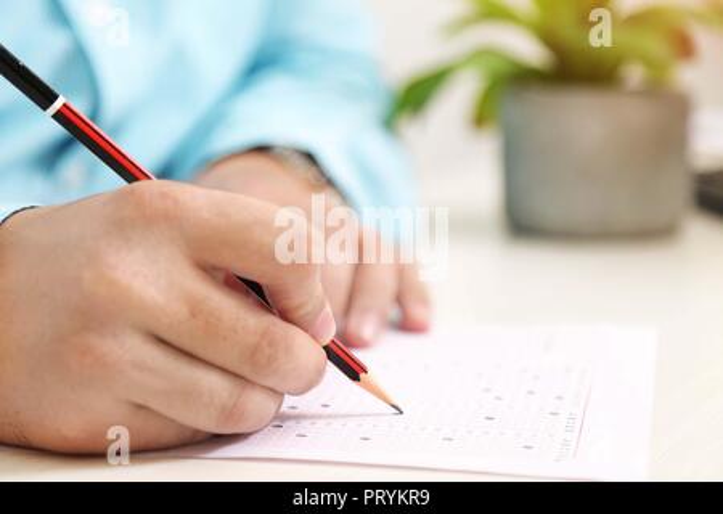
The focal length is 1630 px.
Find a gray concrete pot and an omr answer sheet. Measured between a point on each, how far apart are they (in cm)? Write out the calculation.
Gray concrete pot: at (595, 159), depth ≈ 101.1 cm
Omr answer sheet: at (477, 405), depth ≈ 67.5 cm
Gap across the image ≈ 15.5 cm
Depth gap = 101.1 - 67.5 = 33.6 cm
Straight-line distance = √(gap across the image² + depth gap²) = √(15.5² + 33.6²) = 37.0 cm
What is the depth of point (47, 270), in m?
0.62
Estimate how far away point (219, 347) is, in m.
0.62
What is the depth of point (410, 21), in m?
1.34
